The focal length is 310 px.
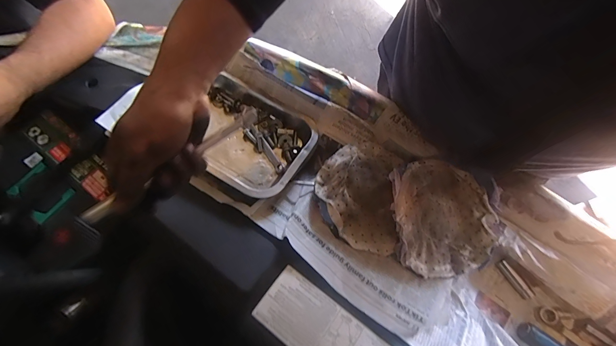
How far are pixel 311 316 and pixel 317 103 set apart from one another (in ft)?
1.112

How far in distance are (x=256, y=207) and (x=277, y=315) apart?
0.157 m

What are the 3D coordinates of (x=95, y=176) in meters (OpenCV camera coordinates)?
(-0.382, 0.005, 0.554)

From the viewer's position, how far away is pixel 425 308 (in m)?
0.428

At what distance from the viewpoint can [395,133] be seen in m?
0.512

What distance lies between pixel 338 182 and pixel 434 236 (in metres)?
0.161

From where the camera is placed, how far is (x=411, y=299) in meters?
0.434

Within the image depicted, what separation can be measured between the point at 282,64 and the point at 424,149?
0.950ft

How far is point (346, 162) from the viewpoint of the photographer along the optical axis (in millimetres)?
499

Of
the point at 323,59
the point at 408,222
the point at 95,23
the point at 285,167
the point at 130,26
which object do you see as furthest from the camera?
the point at 323,59

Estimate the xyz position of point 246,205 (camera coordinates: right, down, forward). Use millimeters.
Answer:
(-95, 50, 475)

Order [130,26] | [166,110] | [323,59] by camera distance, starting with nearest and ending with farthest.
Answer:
[166,110] < [130,26] < [323,59]

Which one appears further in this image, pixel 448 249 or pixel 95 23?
pixel 95 23

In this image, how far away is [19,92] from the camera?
0.447 meters

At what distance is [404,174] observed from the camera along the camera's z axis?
0.473m

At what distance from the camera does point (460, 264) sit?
0.455m

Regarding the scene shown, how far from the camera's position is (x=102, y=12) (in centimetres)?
59.5

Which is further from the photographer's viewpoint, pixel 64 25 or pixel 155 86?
pixel 64 25

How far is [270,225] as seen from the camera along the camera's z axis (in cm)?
46.0

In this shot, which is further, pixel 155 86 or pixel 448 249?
pixel 448 249

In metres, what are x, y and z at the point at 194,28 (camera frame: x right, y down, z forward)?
(-0.109, -0.138, 0.294)

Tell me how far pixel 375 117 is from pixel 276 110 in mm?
187

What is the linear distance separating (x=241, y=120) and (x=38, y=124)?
49.6cm
